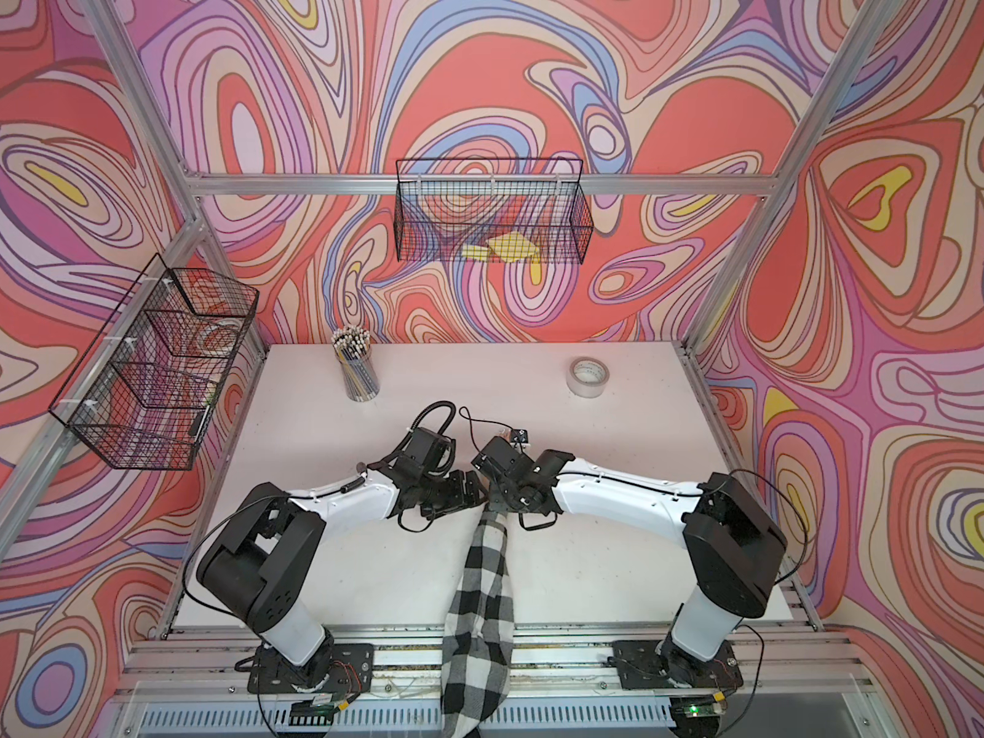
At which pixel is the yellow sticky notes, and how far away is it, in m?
(511, 246), 0.926 m
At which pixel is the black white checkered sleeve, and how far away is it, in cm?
(477, 644), 72.9 cm
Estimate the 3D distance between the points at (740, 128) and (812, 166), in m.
0.157
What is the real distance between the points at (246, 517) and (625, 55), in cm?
93.0
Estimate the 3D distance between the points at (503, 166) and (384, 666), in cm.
96.4
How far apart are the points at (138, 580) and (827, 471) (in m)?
1.240
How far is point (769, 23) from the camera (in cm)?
73.9
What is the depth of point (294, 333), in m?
1.236
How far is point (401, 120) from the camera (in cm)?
85.1
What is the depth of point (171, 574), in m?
0.877
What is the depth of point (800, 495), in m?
0.873
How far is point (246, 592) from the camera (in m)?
0.449
